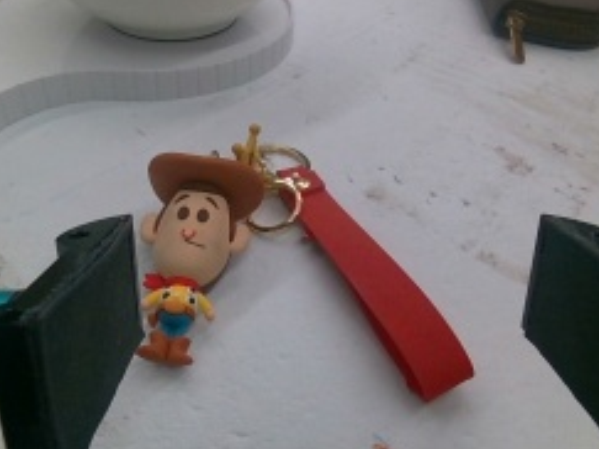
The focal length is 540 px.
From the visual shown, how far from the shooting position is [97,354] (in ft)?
0.276

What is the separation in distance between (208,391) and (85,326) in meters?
0.080

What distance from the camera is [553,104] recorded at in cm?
29.8

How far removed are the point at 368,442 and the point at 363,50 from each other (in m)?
0.240

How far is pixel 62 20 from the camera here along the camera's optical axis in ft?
0.930

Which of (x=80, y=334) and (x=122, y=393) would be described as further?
(x=122, y=393)

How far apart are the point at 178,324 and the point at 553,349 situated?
10.2cm

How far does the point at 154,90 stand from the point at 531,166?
0.182 m

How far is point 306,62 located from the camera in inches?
11.93

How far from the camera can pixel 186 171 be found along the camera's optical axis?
0.177m

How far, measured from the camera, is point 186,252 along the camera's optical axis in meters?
0.165

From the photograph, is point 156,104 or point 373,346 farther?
point 156,104

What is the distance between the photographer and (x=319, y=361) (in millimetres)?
164

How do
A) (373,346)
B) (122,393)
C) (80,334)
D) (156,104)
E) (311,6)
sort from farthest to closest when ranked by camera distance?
(311,6) > (156,104) > (373,346) > (122,393) > (80,334)

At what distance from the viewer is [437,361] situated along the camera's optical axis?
0.160 metres

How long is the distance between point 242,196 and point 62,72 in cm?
12.3

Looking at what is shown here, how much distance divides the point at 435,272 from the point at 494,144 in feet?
0.322

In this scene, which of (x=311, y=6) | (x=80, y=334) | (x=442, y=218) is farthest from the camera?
(x=311, y=6)

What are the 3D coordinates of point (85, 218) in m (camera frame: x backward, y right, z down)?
(-0.198, -0.080, -0.002)

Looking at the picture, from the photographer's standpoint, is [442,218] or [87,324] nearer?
[87,324]

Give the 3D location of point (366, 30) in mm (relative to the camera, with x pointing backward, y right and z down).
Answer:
(-341, 42, -122)

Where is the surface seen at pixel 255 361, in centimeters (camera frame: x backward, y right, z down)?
(-16.2, -1.4, 4.2)

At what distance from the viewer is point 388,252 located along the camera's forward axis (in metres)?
0.202
